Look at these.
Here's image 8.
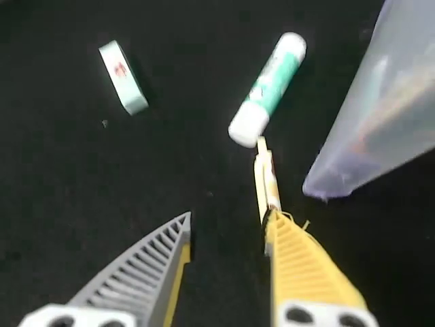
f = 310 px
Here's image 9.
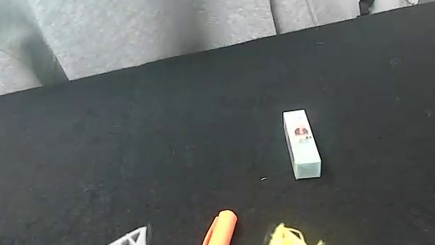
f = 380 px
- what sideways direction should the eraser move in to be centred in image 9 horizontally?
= left
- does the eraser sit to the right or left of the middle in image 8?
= left
